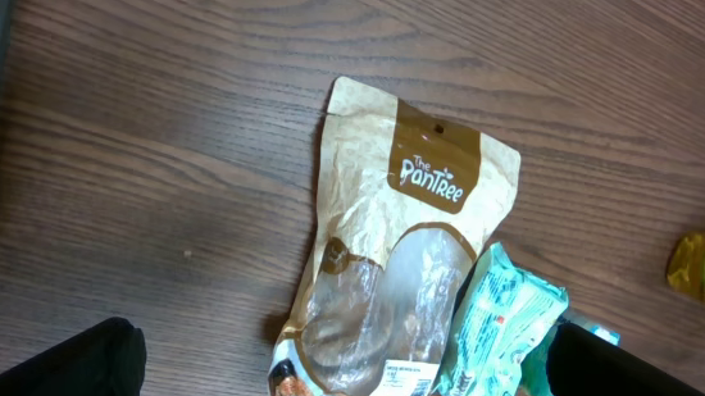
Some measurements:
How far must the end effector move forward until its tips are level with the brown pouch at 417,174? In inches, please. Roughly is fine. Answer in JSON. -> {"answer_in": 7}
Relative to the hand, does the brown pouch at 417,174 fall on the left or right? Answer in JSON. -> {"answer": "right"}
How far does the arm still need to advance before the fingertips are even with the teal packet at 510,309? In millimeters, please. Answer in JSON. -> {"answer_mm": 160}
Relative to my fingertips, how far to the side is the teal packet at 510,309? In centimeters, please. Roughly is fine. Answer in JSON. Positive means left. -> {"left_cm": -12}
